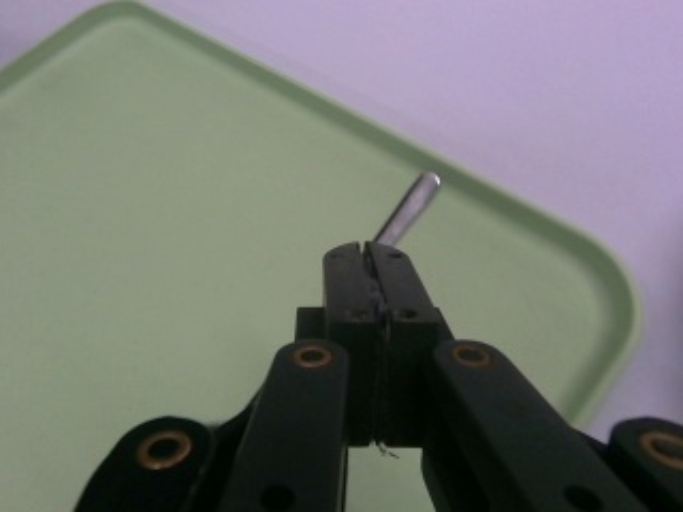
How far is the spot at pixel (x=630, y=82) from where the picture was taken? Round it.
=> About 23 cm
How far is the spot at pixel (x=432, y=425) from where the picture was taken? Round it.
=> About 7 cm
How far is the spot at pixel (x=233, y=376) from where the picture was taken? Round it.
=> About 19 cm
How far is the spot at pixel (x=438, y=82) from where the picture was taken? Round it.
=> About 25 cm
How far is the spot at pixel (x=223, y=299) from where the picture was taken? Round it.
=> About 20 cm
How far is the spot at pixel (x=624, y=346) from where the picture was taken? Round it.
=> About 16 cm
